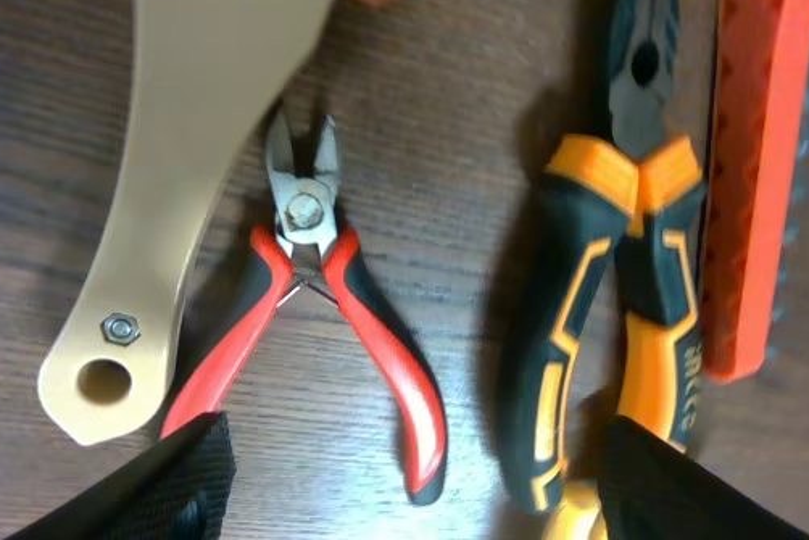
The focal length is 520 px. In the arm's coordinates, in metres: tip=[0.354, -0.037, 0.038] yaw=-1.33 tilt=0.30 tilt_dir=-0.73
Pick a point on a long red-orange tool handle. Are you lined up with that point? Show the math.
Long red-orange tool handle: pixel (382, 331)
Going straight down, the gripper lands at: (371, 352)
Error right in the picture ≈ 0.002 m
Error up in the picture ≈ 0.006 m
Picture right, in the arm's axes = (cos(yaw), sin(yaw)) = (cos(-1.33), sin(-1.33)) = (0.238, -0.971)
Picture up, in the arm's axes = (-sin(yaw), cos(yaw)) = (0.971, 0.238)
Move = error right × picture right + error up × picture up = 0.002 × (0.238, -0.971) + 0.006 × (0.971, 0.238) = (0.006, -0.001) m
Target = tip + move = (0.354, -0.037) + (0.006, -0.001) = (0.360, -0.038) m
Distance to move = √(0.006² + (-0.001)²) = 0.006 m
Lined up (within 0.02 m)? 0.006 < 0.02, so yes
